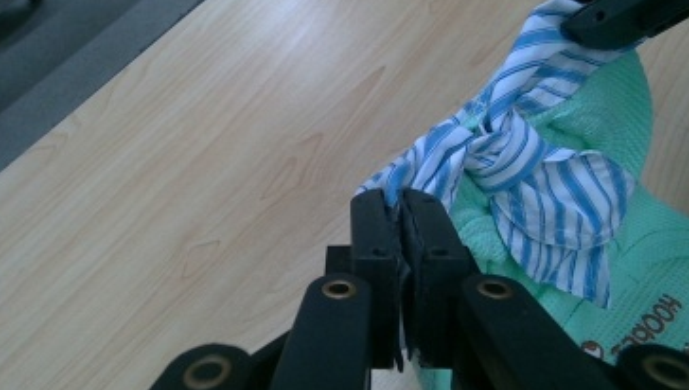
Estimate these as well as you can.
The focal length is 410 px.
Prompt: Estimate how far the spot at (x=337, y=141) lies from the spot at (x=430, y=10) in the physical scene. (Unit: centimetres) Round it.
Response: Around 13 cm, point to point.

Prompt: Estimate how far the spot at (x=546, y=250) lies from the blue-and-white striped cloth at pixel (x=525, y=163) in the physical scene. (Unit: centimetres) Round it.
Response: Around 4 cm, point to point.

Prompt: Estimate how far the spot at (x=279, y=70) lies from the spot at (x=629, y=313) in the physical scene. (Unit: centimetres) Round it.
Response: Around 27 cm, point to point.

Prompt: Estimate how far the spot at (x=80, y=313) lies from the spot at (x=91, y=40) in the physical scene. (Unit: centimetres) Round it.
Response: Around 116 cm, point to point.

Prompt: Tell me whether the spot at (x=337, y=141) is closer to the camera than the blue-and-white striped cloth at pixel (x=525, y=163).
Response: nope

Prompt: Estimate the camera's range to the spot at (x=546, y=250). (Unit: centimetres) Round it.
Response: Its depth is about 13 cm.

